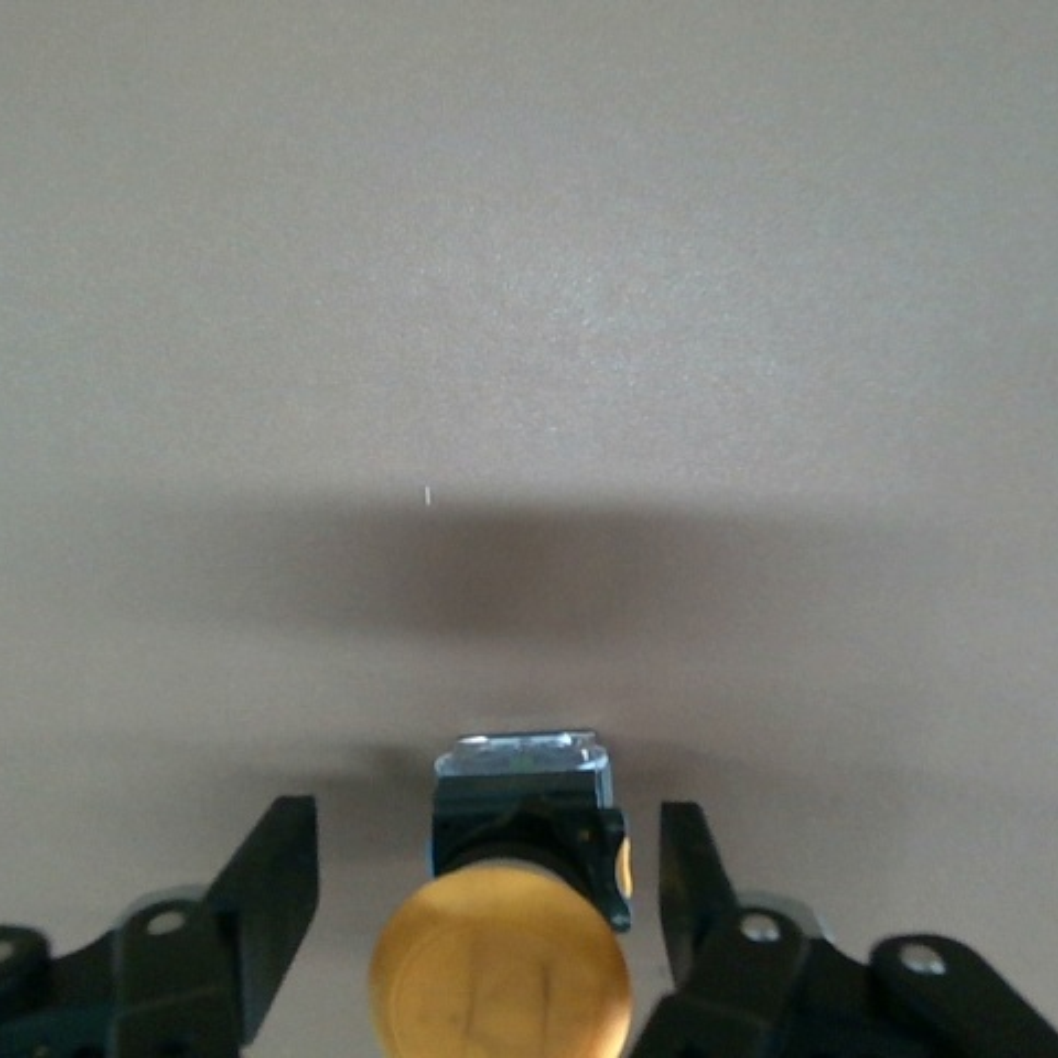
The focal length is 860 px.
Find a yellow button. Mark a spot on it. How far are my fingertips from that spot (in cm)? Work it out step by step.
Where the fingertips would meet: pixel (493, 843), depth: about 16.4 cm
Yellow button: pixel (497, 964), depth: about 11.7 cm
Forward = object depth - fingertip depth = 11.7 - 16.4 = -4.7 cm
Right of the fingertips: about 0.3 cm
Down from the fingertips: about 0.0 cm
Total distance = sqrt(forward^2 + right^2 + down^2) = sqrt((-4.7)^2 + 0.3^2 + 0.0^2) = 4.7 cm
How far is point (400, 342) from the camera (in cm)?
18.9
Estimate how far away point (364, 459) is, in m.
0.19
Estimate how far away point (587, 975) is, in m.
0.12
